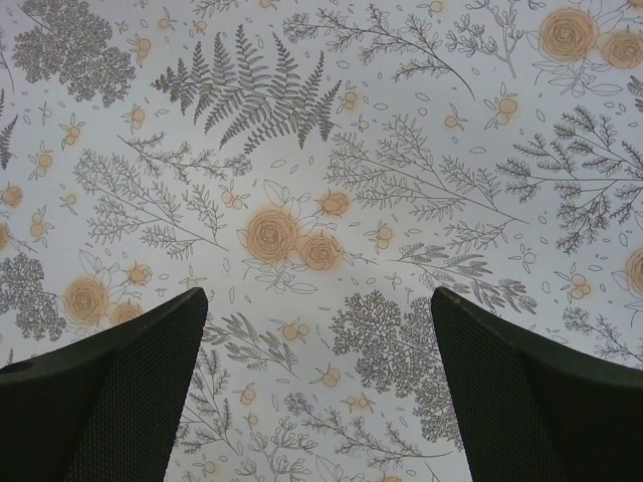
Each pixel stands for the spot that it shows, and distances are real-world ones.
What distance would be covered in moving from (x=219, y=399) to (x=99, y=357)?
0.259m

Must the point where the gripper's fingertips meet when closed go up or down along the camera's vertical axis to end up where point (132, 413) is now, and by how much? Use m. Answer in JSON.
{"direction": "down", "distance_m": 0.020}

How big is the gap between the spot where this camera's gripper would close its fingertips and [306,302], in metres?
0.162

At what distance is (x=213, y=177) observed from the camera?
0.320 metres

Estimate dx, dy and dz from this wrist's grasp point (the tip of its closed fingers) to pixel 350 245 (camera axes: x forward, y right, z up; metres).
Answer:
(0.156, 0.023, 0.019)

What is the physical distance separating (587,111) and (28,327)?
0.483m

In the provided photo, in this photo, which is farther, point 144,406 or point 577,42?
point 577,42

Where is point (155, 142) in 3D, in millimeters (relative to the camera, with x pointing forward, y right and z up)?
(327, -139, 86)

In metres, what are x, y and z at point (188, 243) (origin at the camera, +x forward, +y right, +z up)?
(0.322, -0.109, 0.002)

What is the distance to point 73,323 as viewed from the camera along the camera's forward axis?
1.099ft

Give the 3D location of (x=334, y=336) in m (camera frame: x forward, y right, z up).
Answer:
(0.306, 0.009, -0.071)

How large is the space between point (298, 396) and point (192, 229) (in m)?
0.158

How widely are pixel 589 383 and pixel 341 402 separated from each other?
0.863 feet

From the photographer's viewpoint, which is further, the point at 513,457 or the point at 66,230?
the point at 66,230

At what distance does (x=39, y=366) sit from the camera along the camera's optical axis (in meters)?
0.075

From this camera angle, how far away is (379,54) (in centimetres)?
30.4

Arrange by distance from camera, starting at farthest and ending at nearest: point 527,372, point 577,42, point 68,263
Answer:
point 68,263 > point 577,42 > point 527,372

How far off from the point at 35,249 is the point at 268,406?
0.799ft

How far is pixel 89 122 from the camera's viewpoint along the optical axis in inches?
13.20

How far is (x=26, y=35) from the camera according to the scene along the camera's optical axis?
1.130ft

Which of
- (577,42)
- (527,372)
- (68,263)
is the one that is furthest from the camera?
(68,263)

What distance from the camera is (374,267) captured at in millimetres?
302

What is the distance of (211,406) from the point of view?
0.318m

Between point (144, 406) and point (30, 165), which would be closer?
point (144, 406)

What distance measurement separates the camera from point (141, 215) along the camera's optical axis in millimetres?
328

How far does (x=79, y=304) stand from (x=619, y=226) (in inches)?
16.87

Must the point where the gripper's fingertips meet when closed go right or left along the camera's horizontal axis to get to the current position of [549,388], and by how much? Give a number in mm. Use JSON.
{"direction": "right", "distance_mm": 43}
